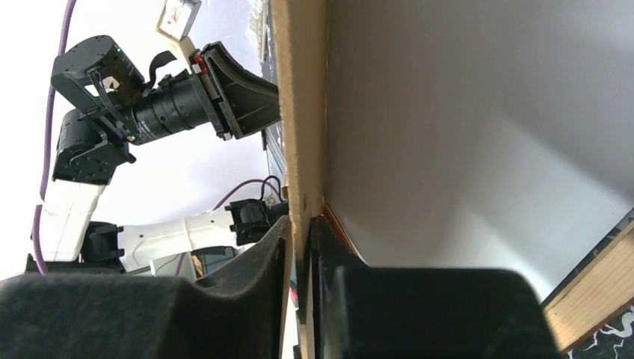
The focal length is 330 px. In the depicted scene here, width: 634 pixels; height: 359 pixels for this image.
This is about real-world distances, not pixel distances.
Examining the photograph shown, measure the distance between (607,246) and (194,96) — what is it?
0.369 m

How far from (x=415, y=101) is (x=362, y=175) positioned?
13.6cm

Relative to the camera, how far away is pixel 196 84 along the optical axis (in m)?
0.355

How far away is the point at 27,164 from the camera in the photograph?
712mm

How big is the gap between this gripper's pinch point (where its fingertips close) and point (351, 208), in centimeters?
27.9

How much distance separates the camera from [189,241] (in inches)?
23.12

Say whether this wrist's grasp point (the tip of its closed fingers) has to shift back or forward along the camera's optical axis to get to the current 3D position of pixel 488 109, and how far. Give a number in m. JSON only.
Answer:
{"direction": "forward", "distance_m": 0.035}

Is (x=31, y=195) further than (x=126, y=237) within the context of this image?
Yes

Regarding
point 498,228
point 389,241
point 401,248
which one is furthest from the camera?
point 389,241

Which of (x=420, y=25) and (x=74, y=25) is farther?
(x=74, y=25)

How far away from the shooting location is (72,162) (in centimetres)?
36.5

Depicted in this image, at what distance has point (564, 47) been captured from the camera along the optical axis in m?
0.139

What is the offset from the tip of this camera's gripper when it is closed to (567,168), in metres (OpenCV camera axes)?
(0.125, -0.024, 0.001)

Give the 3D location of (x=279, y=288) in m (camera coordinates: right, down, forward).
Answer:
(-0.012, 0.033, 0.101)

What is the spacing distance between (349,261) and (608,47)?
0.132 m

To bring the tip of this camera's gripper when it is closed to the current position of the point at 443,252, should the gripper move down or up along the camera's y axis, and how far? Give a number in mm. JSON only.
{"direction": "down", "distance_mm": 38}

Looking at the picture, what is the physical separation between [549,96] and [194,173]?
871mm

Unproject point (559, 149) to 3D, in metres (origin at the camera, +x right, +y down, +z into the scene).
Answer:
(0.114, -0.016, 0.151)

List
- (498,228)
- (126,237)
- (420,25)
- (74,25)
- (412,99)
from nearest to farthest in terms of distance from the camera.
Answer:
(498,228) → (420,25) → (412,99) → (126,237) → (74,25)

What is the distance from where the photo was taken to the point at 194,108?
0.372 metres

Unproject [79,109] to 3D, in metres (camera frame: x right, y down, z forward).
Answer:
(-0.252, -0.078, 0.340)

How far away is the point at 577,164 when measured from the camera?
14.5 centimetres

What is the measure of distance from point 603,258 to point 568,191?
0.032m

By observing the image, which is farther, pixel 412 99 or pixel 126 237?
pixel 126 237

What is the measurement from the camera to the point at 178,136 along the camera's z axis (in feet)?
2.661

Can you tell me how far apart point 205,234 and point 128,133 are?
26.9 centimetres

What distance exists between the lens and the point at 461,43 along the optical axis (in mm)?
191
